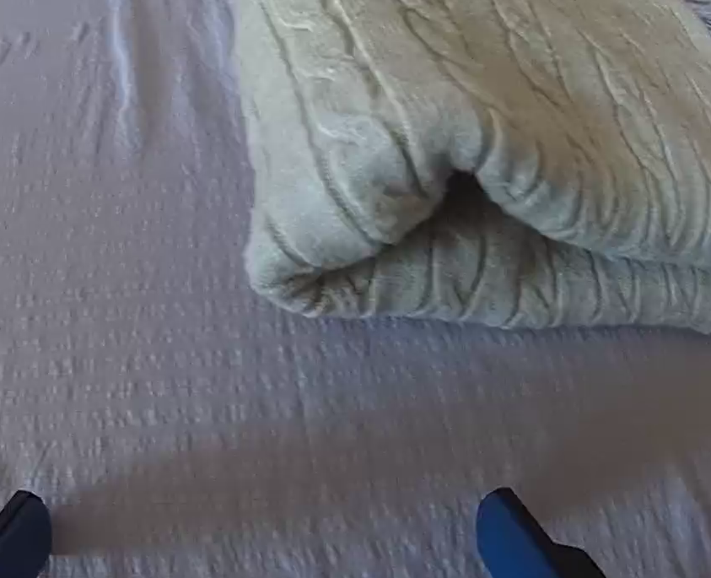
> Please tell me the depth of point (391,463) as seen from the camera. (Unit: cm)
~12.5 cm
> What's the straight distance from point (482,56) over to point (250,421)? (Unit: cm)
~10.4 cm
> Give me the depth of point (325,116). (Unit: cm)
~9.5 cm
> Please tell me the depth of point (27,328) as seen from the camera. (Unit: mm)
~123 mm
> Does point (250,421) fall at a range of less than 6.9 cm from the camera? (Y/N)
N
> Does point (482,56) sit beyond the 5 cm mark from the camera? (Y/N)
Y
